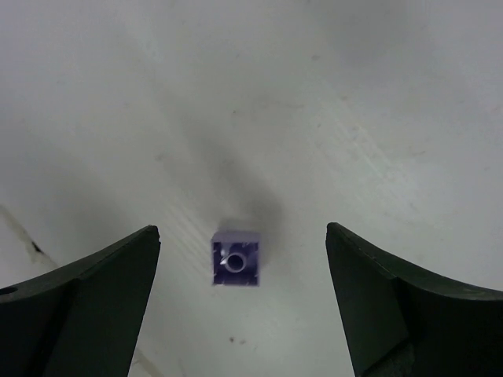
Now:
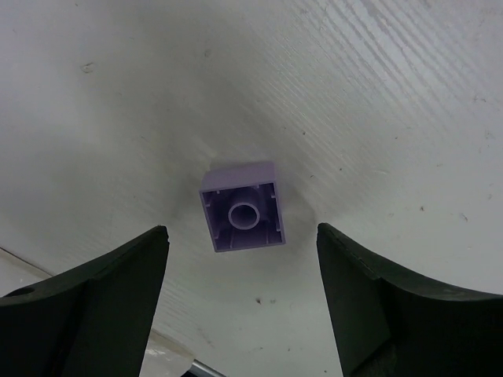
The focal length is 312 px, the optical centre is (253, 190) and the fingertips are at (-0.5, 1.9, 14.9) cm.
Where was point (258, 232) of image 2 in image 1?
[242, 275]
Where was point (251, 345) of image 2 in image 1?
out of view
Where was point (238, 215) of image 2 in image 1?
[231, 262]
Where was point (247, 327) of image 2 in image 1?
[218, 364]
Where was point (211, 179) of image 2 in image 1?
[218, 235]
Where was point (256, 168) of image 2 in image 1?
[249, 234]
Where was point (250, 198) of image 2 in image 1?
[241, 251]
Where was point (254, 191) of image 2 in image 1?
[244, 247]
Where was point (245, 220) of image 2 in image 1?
[235, 266]
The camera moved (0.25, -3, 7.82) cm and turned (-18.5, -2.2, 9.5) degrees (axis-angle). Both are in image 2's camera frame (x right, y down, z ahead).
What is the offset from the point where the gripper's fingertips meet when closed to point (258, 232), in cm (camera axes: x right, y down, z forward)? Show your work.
Match in image 1: (242, 275)
Lens distortion: small
Corrected for the turn = (242, 275) rotated by (18.5, 2.2, -9.5) degrees = (260, 172)
Disparity in y = 172 - 232 = -60 px
Pixels from centre = 172 - 190 = -18 px
Depth = (focal length * move down - pixels from centre * move ahead) / disparity = (312 * (-3) - (-18) * 7.82) / (-60) = (-936 - (-140.76)) / (-60) = -795.24 / (-60) = 13.3 cm
Right of the camera = (x - centre x) * depth / focal length = (258 - 253) * 13.3 / 312 = 0.2 cm
Down from the camera = (y - centre y) * depth / focal length = (232 - 190) * 13.3 / 312 = 1.8 cm
From the fingertips = (right, down, depth) - fingertips = (0.2, 1.8, 13.3) - (-0.5, 1.9, 14.9) = (0.7, -0.1, -1.6) cm
Between the fingers? maybe
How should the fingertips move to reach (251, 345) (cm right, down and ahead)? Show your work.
Match in image 1: out of view, so can't triangulate
Depth ~ 19.8 cm
Right of the camera ~ -0.1 cm
Down from the camera ~ 10.0 cm
From the fingertips = (right, down, depth) - fingertips = (-0.1, 10.0, 19.8) - (-0.5, 1.9, 14.9) = (0.4, 8.1, 4.9) cm
Between the fingers? no
